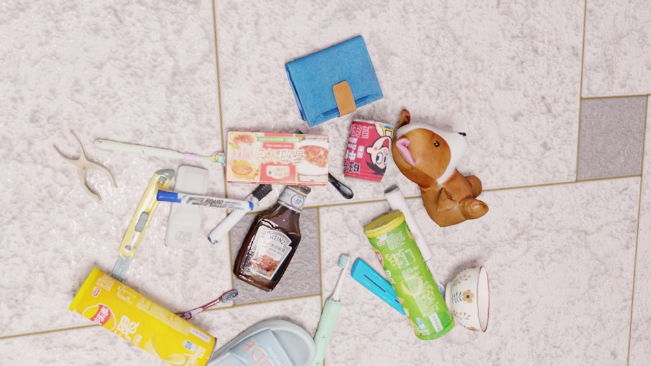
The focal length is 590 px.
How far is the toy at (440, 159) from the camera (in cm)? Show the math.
Opposite edges: (405, 109), (443, 226)
True span across the line of sight ~ 19.6 cm
Apparent span = sqrt((443 - 405)**2 + (226 - 109)**2) = 123 px
Depth = focal length * true span / apparent span = 590 * 19.6 / 123 = 94.0 cm
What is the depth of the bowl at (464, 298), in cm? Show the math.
Opposite edges: (471, 266), (471, 330)
True span across the line of sight ~ 11.0 cm
Apparent span = 330 - 266 = 64 px
Depth = focal length * true span / apparent span = 590 * 11.0 / 64 = 101.4 cm
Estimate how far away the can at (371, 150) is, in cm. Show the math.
Opposite edges: (373, 121), (362, 179)
True span across the line of sight ~ 9.3 cm
Apparent span = sqrt((373 - 362)**2 + (179 - 121)**2) = 59 px
Depth = focal length * true span / apparent span = 590 * 9.3 / 59 = 93.0 cm
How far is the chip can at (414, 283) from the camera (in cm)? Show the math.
Opposite edges: (379, 215), (439, 336)
True span across the line of sight ~ 22.2 cm
Apparent span = sqrt((439 - 379)**2 + (336 - 215)**2) = 135 px
Depth = focal length * true span / apparent span = 590 * 22.2 / 135 = 97.0 cm
